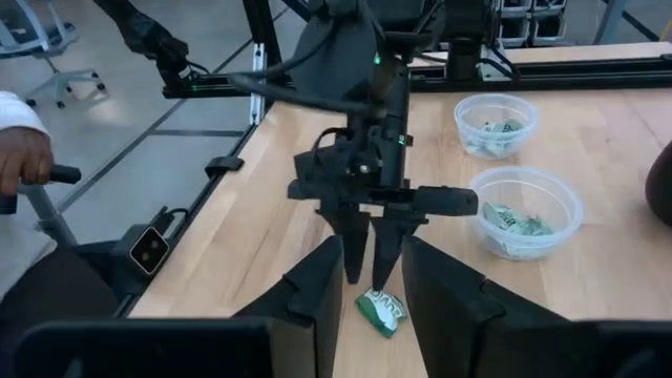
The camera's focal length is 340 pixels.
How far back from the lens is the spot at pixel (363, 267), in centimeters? 36.9cm
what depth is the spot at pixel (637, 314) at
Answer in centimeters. 29.4cm
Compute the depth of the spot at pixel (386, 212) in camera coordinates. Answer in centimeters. 28.5cm
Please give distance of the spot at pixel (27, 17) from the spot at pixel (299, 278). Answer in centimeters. 410.4cm
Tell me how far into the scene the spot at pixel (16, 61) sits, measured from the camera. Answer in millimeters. 3606mm
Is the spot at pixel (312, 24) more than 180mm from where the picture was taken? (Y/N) Y
